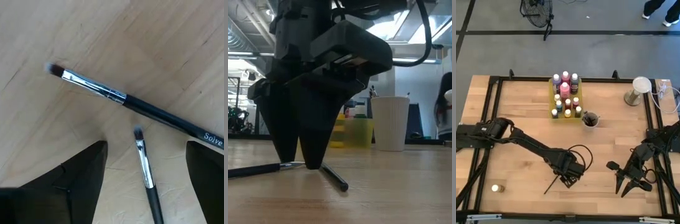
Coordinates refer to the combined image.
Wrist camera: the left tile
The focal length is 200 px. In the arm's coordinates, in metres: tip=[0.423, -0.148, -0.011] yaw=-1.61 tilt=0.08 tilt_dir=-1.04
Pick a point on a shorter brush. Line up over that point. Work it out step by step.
Shorter brush: pixel (144, 168)
Going straight down, the gripper lands at: (144, 149)
Offset right in the picture ~ -0.001 m
Offset up in the picture ~ -0.008 m
Picture right, in the arm's axes = (cos(yaw), sin(yaw)) = (cos(-1.61), sin(-1.61)) = (-0.039, -0.999)
Picture up, in the arm's axes = (-sin(yaw), cos(yaw)) = (0.999, -0.039)
Move = offset right * picture right + offset up * picture up = -0.001 * (-0.039, -0.999) + (-0.008) * (0.999, -0.039) = (-0.008, 0.001) m
Goal = tip + move = (0.423, -0.148) + (-0.008, 0.001) = (0.415, -0.147) m
Distance to move = sqrt((-0.008)**2 + 0.001**2) = 0.008 m
Already lined up (within 0.02 m)? 0.008 < 0.02, so yes
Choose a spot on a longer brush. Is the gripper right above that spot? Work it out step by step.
Longer brush: pixel (168, 115)
Going straight down, the gripper lands at: (144, 149)
Offset right in the picture ~ 0.009 m
Offset up in the picture ~ 0.021 m
Picture right, in the arm's axes = (cos(yaw), sin(yaw)) = (cos(-1.61), sin(-1.61)) = (-0.039, -0.999)
Picture up, in the arm's axes = (-sin(yaw), cos(yaw)) = (0.999, -0.039)
Move = offset right * picture right + offset up * picture up = 0.009 * (-0.039, -0.999) + 0.021 * (0.999, -0.039) = (0.021, -0.010) m
Goal = tip + move = (0.423, -0.148) + (0.021, -0.010) = (0.444, -0.158) m
Distance to move = sqrt(0.021**2 + (-0.010)**2) = 0.023 m
Lined up (within 0.02 m)? 0.023 >= 0.02, so no
